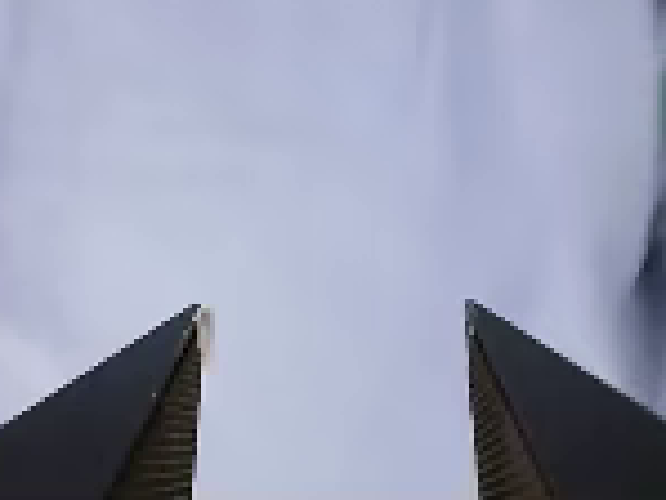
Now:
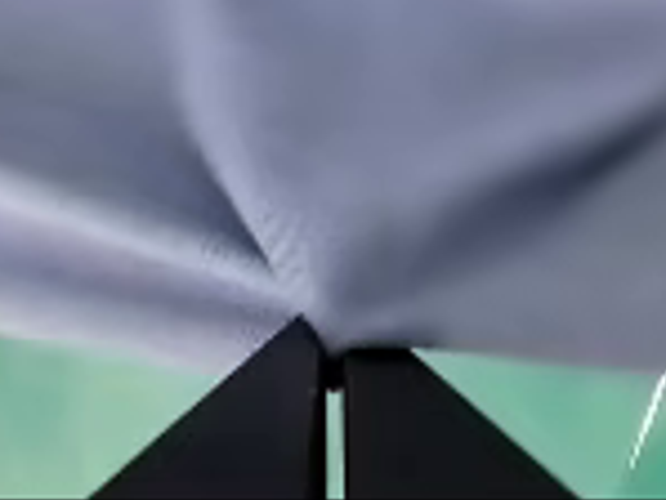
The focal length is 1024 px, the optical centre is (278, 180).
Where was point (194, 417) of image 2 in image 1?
on the gripper
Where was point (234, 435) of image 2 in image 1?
on the gripper
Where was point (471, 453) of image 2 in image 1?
on the gripper
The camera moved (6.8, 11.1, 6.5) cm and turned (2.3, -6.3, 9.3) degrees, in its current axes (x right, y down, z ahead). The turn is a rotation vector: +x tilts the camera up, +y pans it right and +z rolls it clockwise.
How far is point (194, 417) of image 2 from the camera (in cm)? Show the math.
In image 1: it moves with the camera, so can't triangulate
Depth ≈ 12.4 cm
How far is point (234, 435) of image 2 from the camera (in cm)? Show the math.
In image 1: it moves with the camera, so can't triangulate
Depth ≈ 11.8 cm
